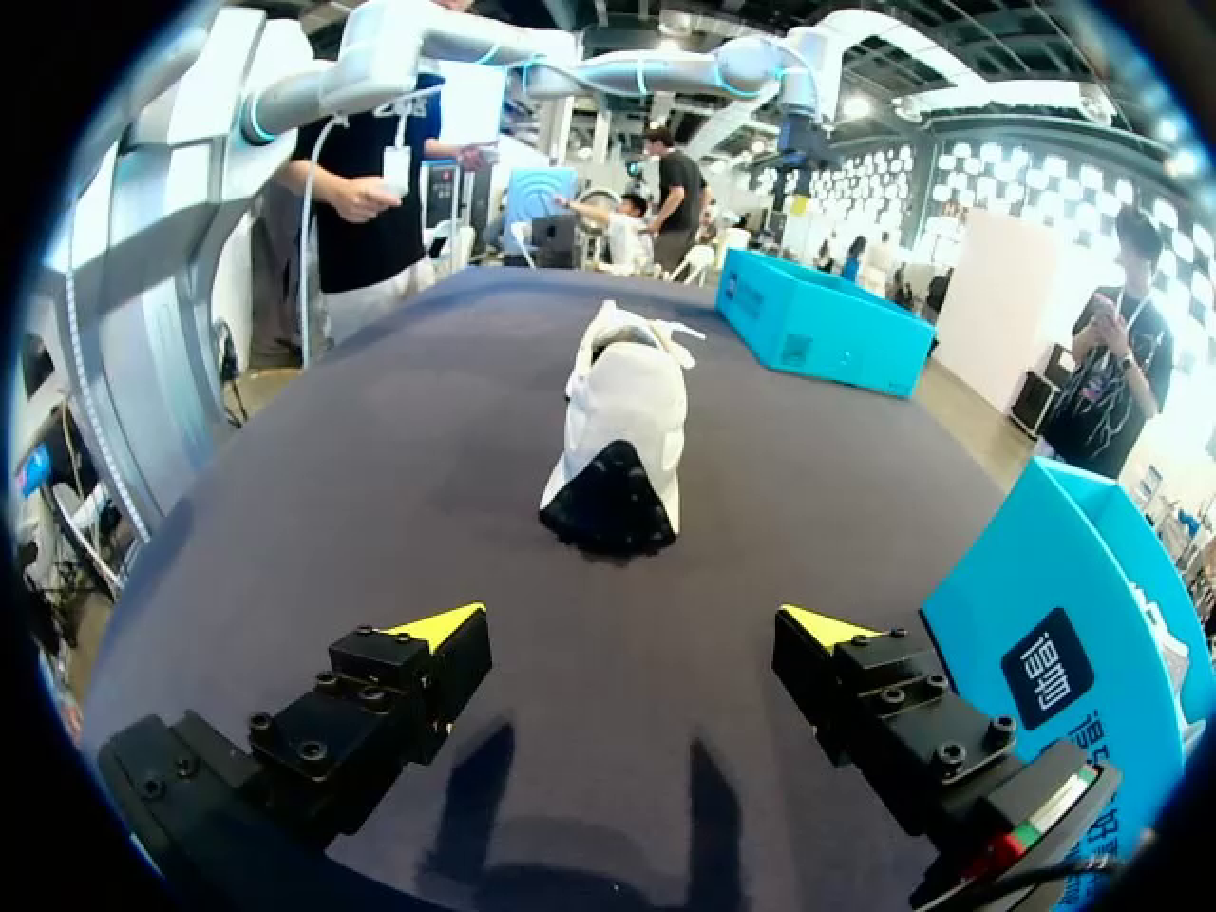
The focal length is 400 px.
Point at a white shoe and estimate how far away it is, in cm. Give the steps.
Position in the image: (610, 498)
Edge pixels: (567, 417), (682, 443)
Span in the image = √((682 - 567)² + (443 - 417)²) = 118 px
True span ≈ 6.7 cm
Depth = focal length × true span / span in the image = 400 × 6.7 / 118 = 22.7 cm
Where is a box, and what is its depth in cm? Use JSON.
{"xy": [804, 322], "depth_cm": 50.5}
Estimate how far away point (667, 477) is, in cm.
23.6
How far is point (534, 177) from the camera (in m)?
2.473
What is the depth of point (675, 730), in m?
0.161
